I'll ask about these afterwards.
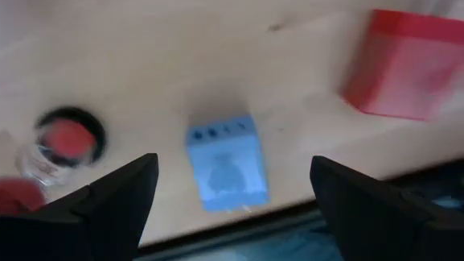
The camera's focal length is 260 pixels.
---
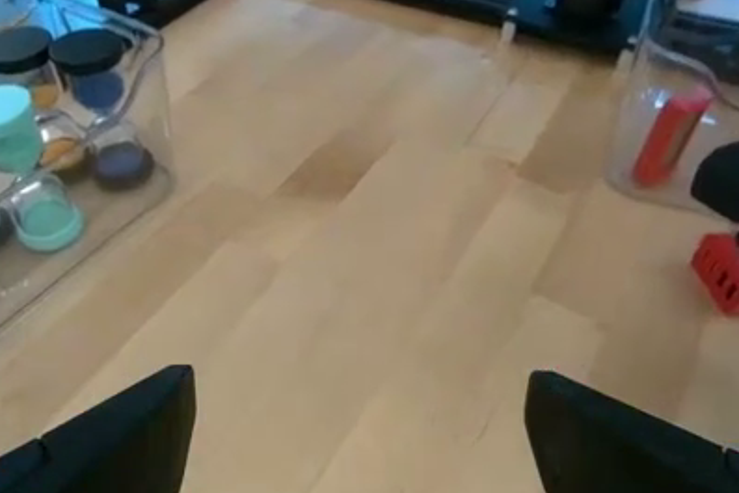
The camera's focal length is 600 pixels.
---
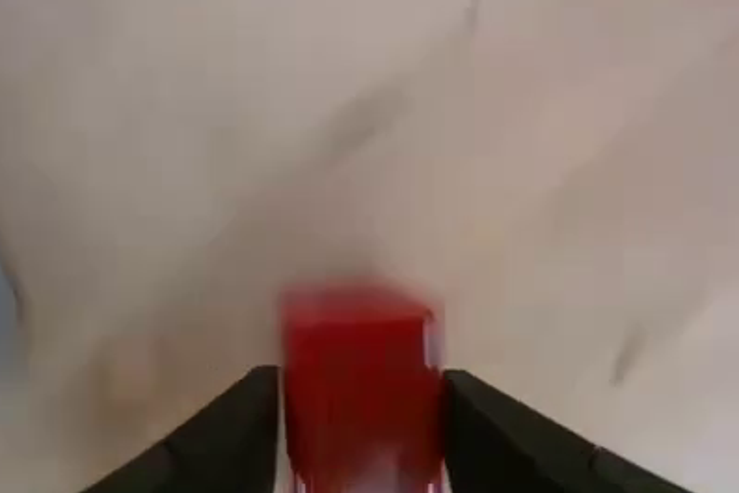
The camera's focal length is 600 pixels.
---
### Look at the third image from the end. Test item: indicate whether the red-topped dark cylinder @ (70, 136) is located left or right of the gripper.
Left

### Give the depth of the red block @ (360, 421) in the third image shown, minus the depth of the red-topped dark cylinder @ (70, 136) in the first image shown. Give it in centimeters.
-6.9 cm

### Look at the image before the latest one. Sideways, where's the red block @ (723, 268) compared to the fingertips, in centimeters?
23.6 cm to the right

